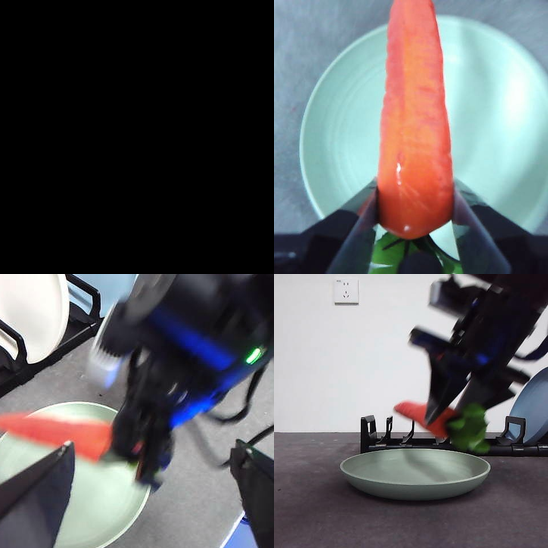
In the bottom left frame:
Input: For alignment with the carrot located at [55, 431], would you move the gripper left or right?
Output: left
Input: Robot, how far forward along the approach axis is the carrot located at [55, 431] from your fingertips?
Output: about 14.7 centimeters
